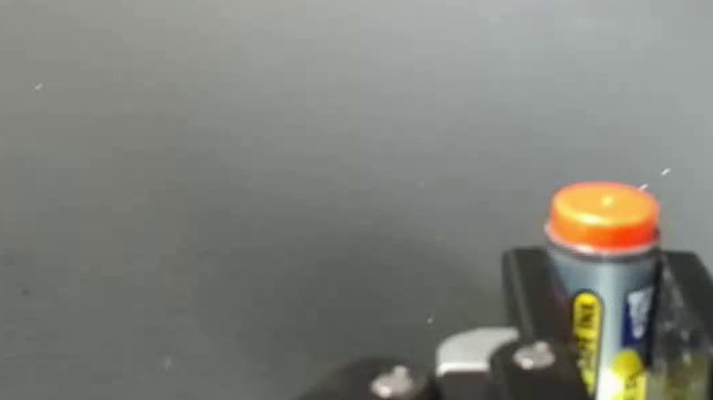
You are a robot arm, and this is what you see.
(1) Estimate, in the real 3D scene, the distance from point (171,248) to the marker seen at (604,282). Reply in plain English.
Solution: roughly 272 mm
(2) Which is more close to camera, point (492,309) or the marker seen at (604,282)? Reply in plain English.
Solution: The marker seen at (604,282) sits closer.
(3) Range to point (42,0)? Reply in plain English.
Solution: 402 mm from the camera.
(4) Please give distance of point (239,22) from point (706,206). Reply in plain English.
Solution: About 195 mm, straight-line.
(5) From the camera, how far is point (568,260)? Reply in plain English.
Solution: It's roughly 161 mm from the lens.
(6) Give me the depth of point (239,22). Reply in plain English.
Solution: Roughly 392 mm from the viewpoint.
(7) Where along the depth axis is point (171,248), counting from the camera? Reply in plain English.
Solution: It's 405 mm away.
